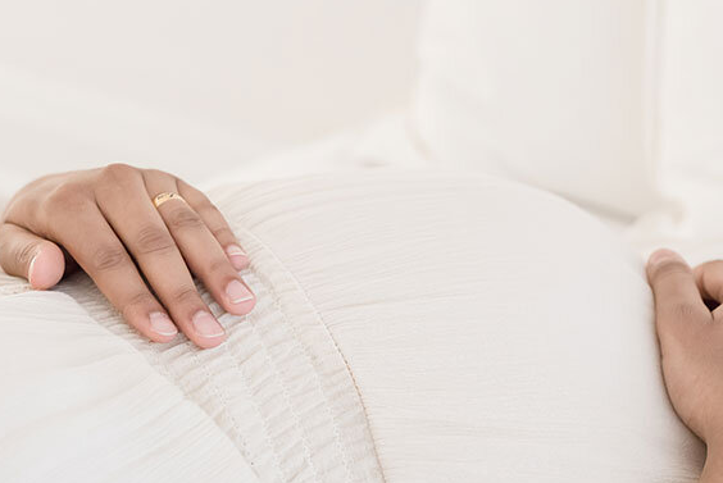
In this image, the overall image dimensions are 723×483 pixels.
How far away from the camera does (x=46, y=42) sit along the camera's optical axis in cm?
245

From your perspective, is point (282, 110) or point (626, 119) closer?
point (626, 119)

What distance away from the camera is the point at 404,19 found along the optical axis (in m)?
1.96

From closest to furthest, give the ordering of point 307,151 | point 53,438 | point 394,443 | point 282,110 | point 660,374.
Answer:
point 53,438 < point 394,443 < point 660,374 < point 307,151 < point 282,110

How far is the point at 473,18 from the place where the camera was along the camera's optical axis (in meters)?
1.38

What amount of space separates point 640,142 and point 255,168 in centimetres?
51

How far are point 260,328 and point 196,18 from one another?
5.23 feet

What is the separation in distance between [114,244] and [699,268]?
1.53ft

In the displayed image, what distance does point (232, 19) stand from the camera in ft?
7.08

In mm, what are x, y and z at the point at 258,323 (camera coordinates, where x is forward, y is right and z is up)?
(718, -67, -53)

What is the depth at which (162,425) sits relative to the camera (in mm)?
606

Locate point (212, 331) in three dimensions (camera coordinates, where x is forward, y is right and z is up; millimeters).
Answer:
(692, -94, -56)

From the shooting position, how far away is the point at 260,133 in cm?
221

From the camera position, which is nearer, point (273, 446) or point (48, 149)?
point (273, 446)

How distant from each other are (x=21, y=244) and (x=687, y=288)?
50 cm

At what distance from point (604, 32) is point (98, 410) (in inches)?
35.6

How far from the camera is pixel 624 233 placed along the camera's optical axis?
1345mm

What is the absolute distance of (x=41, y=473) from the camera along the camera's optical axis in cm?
55

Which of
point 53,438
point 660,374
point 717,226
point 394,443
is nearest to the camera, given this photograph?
point 53,438

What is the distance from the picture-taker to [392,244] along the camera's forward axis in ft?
2.52

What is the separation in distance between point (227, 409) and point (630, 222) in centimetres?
88

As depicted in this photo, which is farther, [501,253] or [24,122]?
[24,122]

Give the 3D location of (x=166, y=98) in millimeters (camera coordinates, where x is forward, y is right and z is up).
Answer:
(2326, -411, 301)
